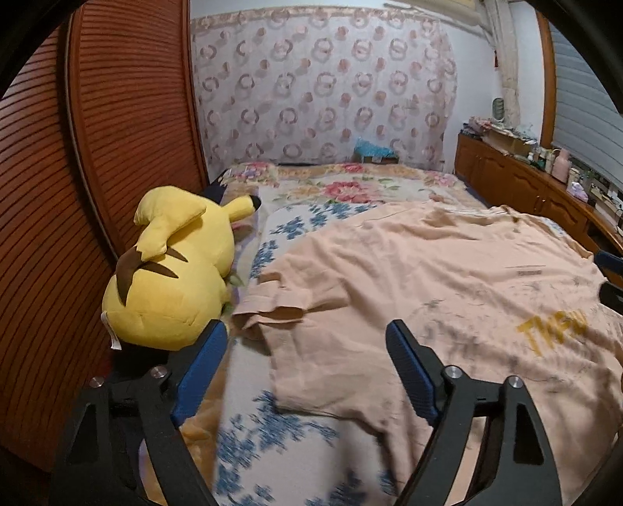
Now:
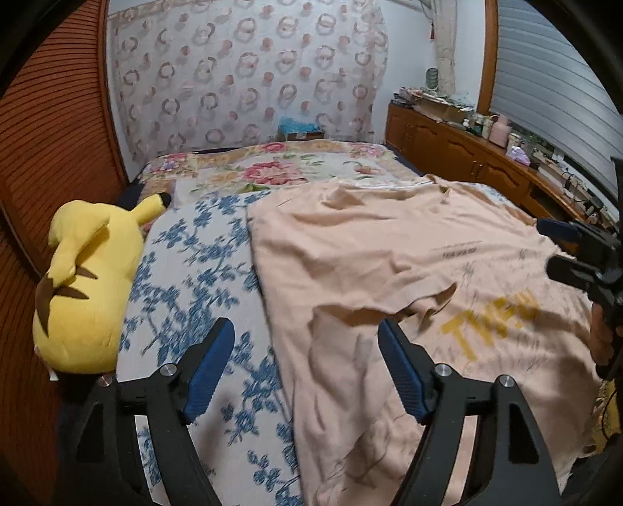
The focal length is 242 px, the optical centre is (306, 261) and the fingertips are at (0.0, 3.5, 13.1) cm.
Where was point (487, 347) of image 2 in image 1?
[549, 348]
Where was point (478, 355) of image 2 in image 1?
[542, 352]
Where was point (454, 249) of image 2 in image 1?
[525, 269]
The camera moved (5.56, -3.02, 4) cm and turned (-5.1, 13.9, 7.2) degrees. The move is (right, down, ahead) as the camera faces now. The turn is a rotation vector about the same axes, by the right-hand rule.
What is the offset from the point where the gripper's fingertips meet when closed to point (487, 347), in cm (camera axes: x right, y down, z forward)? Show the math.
Match in image 1: (549, 348)
Lens distortion: noticeable, but triangulation still works here
With the camera's turn undone = (549, 348) rotated by (5.1, -13.9, -7.2) degrees = (455, 290)
Parallax in y = 290 - 347 = -57 px
Pixels from centre = 290 - 261 = 29 px
Depth = (focal length * move down - pixels from centre * move ahead) / parallax = (242 * (-3.02) - 29 * 4) / (-57) = (-730.84 - 116) / (-57) = -846.84 / (-57) = 14.9 cm
Right of the camera ~ 15.1 cm
Down from the camera ~ 7.1 cm
From the fingertips = (right, down, depth) - fingertips = (15.1, 7.1, 14.9) - (0.0, 3.5, 13.1) = (15.1, 3.6, 1.8) cm
If I closed now, would that point be between the fingertips? no
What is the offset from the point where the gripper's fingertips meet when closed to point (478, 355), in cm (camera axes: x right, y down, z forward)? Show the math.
Match in image 1: (542, 352)
Lens distortion: noticeable, but triangulation still works here
With the camera's turn undone = (542, 352) rotated by (5.1, -13.9, -7.2) degrees = (451, 294)
Parallax in y = 294 - 355 = -61 px
Pixels from centre = 294 - 261 = 33 px
Depth = (focal length * move down - pixels from centre * move ahead) / parallax = (242 * (-3.02) - 33 * 4) / (-61) = (-730.84 - 132) / (-61) = -862.84 / (-61) = 14.1 cm
Right of the camera ~ 13.3 cm
Down from the camera ~ 7.3 cm
From the fingertips = (right, down, depth) - fingertips = (13.3, 7.3, 14.1) - (0.0, 3.5, 13.1) = (13.3, 3.8, 1.0) cm
If I closed now, would that point be between the fingertips? no
